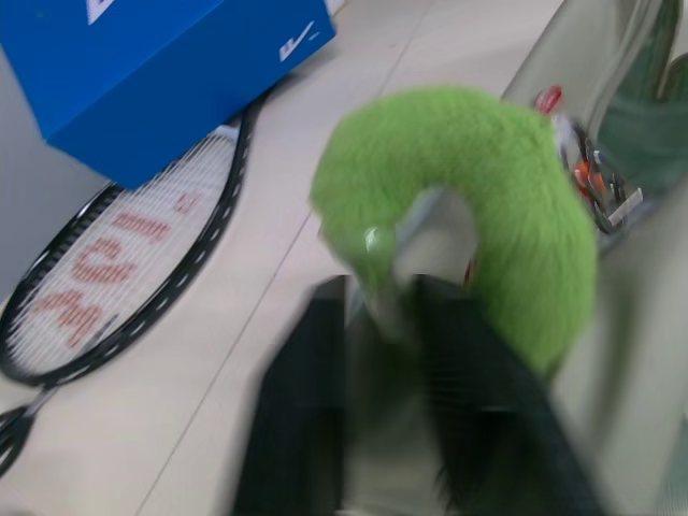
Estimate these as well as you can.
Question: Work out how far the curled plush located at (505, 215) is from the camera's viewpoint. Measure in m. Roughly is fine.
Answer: 0.08 m from the camera.

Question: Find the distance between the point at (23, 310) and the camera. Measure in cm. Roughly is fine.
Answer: Around 45 cm.

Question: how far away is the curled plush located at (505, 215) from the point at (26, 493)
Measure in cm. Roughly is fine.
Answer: Just about 41 cm.

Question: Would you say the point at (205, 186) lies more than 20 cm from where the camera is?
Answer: yes

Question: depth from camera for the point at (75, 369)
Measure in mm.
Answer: About 356 mm from the camera.

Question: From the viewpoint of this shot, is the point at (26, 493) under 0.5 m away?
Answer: yes

